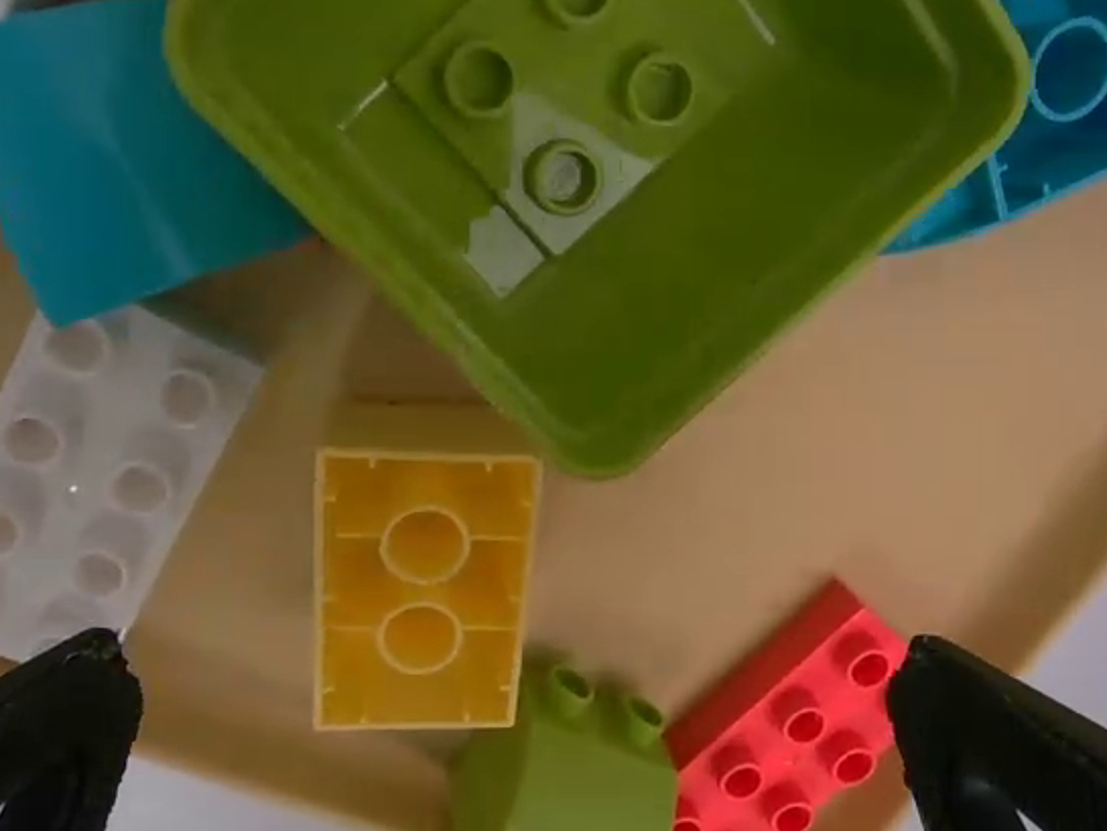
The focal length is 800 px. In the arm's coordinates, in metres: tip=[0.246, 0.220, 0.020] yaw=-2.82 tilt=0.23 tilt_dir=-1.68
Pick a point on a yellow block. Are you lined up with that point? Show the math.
Yellow block: at (423, 590)
Going straight down, the gripper lands at: (493, 571)
Offset right in the image: about -0.010 m
Offset up in the image: about -0.003 m
Image right, in the arm's axes = (cos(yaw), sin(yaw)) = (cos(-2.82), sin(-2.82)) = (-0.949, -0.316)
Image up, in the arm's axes = (-sin(yaw), cos(yaw)) = (0.316, -0.949)
Move = offset right * image right + offset up * image up = -0.010 * (-0.949, -0.316) + (-0.003) * (0.316, -0.949) = (0.009, 0.006) m
New position = tip + move = (0.246, 0.220) + (0.009, 0.006) = (0.255, 0.226) m
Length of the move = sqrt(0.009^2 + 0.006^2) = 0.011 m
Lined up (within 0.02 m)? 0.011 < 0.02, so yes
